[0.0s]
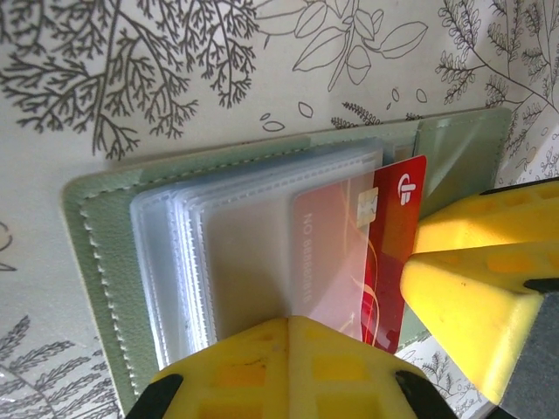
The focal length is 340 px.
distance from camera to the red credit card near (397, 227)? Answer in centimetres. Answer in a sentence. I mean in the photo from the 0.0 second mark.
The camera sees the red credit card near (397, 227) at a depth of 11.3 cm.
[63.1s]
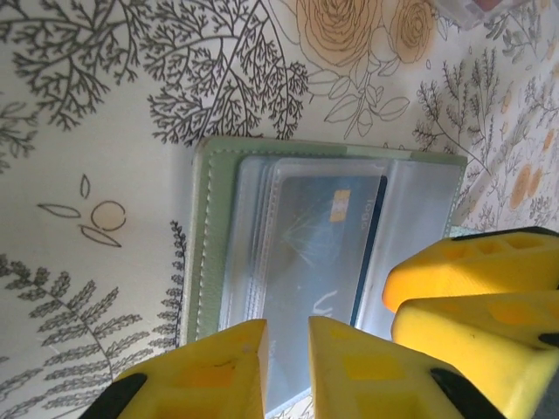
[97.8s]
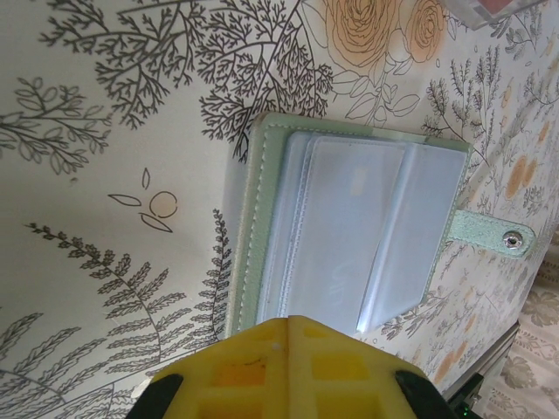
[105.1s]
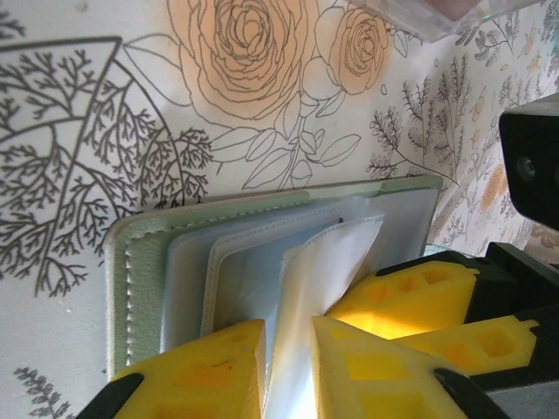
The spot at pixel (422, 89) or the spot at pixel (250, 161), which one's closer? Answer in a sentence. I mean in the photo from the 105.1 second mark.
Of the spot at pixel (250, 161) and the spot at pixel (422, 89), the camera is closer to the spot at pixel (250, 161).
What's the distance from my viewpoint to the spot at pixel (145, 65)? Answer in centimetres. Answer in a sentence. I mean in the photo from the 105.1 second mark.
The spot at pixel (145, 65) is at a depth of 6.1 cm.
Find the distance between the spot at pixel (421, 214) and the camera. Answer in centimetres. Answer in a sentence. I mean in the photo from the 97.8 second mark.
The range from the camera to the spot at pixel (421, 214) is 17.1 cm.
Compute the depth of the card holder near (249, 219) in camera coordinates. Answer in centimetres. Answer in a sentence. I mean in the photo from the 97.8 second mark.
The photo places the card holder near (249, 219) at a depth of 10.2 cm.
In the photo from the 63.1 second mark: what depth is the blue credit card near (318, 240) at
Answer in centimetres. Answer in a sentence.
The camera sees the blue credit card near (318, 240) at a depth of 12.0 cm.
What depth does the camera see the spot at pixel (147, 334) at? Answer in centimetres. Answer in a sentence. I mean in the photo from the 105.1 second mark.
The spot at pixel (147, 334) lies at roughly 8.0 cm from the camera.
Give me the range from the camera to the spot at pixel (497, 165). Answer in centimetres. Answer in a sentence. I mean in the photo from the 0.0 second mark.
Measured from the camera, the spot at pixel (497, 165) is 15.2 cm away.
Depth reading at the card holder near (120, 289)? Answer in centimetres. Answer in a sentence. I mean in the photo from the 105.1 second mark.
The range from the camera to the card holder near (120, 289) is 7.2 cm.
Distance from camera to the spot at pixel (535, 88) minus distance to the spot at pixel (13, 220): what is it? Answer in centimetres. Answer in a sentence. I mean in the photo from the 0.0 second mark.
Seen from the camera, the spot at pixel (535, 88) lies further off than the spot at pixel (13, 220) by about 9.3 cm.
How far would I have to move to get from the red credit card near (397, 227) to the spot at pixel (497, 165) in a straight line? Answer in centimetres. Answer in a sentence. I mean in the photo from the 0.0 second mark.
Measured point to point, the red credit card near (397, 227) and the spot at pixel (497, 165) are 7.5 cm apart.
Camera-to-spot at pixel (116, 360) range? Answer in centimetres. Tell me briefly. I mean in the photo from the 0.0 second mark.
The depth of the spot at pixel (116, 360) is 8.0 cm.
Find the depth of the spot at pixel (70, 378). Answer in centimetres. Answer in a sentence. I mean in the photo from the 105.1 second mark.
The distance from the camera to the spot at pixel (70, 378) is 7.2 cm.
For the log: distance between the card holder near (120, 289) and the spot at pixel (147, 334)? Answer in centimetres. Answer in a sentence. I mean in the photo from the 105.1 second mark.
The spot at pixel (147, 334) lies at a distance from the card holder near (120, 289) of about 1.5 cm.
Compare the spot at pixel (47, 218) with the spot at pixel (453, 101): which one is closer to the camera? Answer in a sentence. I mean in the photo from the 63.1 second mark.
Comparing the spot at pixel (47, 218) and the spot at pixel (453, 101), the smaller distance from the camera belongs to the spot at pixel (47, 218).
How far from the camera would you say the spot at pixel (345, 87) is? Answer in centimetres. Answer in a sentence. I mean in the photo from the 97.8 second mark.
In camera coordinates, the spot at pixel (345, 87) has a depth of 11.7 cm.
